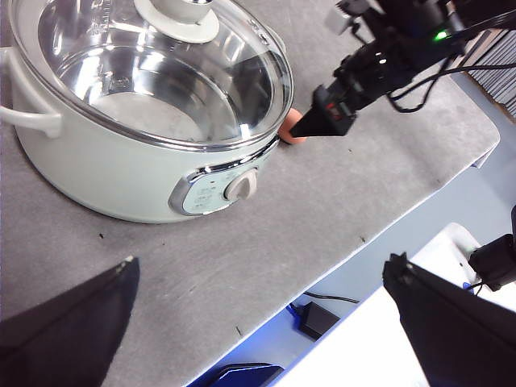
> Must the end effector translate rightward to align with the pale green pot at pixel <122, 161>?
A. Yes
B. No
B. No
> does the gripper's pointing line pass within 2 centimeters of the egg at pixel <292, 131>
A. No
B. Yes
A. No
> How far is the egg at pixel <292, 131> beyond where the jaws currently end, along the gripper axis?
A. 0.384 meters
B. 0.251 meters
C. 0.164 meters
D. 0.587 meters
A. 0.384 meters
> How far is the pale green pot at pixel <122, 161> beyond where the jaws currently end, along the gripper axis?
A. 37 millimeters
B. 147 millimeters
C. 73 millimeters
B. 147 millimeters
